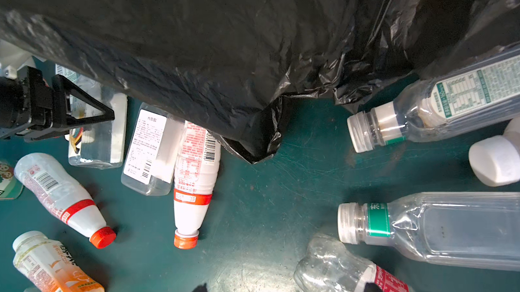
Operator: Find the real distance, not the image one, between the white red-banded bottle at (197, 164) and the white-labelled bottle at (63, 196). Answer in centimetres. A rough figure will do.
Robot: 26 centimetres
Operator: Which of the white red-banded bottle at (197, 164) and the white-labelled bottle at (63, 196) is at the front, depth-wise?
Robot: the white red-banded bottle
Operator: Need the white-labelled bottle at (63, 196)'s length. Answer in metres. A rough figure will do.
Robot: 0.20 metres
